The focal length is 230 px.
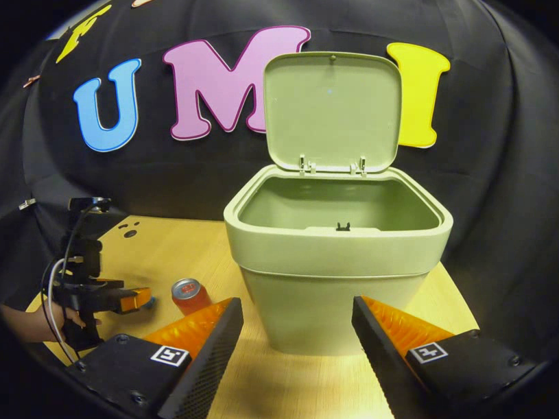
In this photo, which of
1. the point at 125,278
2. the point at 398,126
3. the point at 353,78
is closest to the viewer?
the point at 353,78

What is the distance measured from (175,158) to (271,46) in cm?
41.8

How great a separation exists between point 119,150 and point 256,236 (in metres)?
0.678

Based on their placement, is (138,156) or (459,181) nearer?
(459,181)

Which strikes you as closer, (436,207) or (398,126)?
(436,207)

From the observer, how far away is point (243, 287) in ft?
1.546

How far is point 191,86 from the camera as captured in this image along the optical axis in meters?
0.422

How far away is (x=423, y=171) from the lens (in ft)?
1.624

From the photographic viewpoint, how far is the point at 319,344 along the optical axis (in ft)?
0.838

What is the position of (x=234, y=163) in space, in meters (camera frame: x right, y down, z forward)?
(-0.119, -0.138, 0.564)

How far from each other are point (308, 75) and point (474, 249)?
2.515ft

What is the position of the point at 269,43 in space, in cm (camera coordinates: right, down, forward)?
(-3.1, -40.9, 34.6)

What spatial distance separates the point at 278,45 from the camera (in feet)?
1.146

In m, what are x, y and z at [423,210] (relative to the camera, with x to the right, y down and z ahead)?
(0.150, 0.002, 0.195)

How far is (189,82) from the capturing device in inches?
16.34

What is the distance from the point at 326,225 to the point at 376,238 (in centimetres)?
24.8

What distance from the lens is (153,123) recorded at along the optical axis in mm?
489

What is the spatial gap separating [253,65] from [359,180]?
36.7 centimetres

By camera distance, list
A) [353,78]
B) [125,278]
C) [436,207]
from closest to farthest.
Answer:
[436,207] → [353,78] → [125,278]

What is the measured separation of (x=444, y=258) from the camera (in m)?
0.653

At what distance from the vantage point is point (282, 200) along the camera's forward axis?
1.202ft

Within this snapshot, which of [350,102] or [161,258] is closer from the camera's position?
[350,102]

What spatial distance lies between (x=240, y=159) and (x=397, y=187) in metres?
0.401
